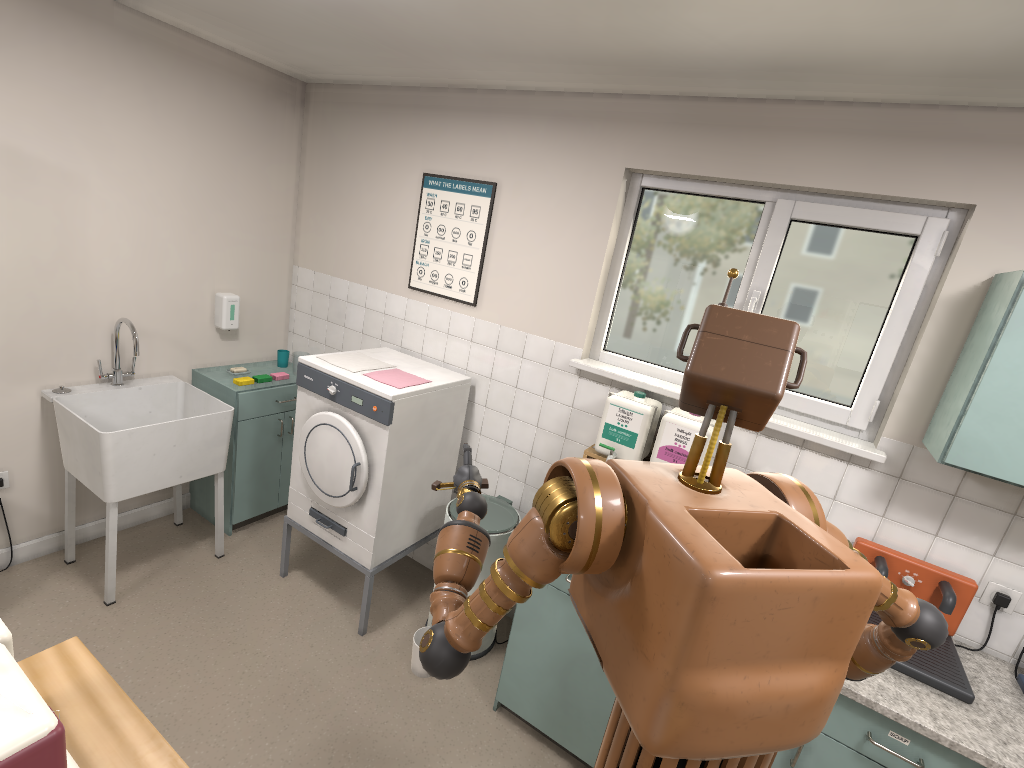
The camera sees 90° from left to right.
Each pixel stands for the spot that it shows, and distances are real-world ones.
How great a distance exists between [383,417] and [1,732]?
147.4 cm

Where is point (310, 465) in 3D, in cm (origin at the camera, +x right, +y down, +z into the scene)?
(-94.6, 38.3, 238.7)

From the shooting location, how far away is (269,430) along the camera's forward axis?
290.3 centimetres

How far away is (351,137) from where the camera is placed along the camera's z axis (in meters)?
2.813

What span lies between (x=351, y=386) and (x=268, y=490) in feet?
4.203

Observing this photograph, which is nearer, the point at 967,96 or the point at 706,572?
the point at 706,572

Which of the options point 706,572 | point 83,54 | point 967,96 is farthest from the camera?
point 83,54

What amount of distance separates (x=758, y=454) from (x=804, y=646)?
133.4 cm

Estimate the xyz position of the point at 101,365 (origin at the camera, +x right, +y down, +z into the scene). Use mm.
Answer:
(-1970, -89, 2440)

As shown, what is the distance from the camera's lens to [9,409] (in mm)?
2241

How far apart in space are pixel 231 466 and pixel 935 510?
3.158 metres

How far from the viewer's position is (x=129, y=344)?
8.412ft

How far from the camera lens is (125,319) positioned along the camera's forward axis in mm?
2375

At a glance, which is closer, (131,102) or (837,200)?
(837,200)

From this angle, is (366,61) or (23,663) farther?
(366,61)

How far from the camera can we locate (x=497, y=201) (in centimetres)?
240.0

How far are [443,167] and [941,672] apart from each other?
2.711m

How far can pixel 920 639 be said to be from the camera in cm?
101.9

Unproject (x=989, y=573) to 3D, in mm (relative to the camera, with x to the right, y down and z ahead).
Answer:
(1559, 619, 1659)

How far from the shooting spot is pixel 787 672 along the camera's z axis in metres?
0.747

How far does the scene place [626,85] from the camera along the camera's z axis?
76.42 inches

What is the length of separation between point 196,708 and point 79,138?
238.2 centimetres

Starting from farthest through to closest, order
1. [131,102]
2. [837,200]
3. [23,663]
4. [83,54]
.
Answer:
1. [131,102]
2. [83,54]
3. [837,200]
4. [23,663]
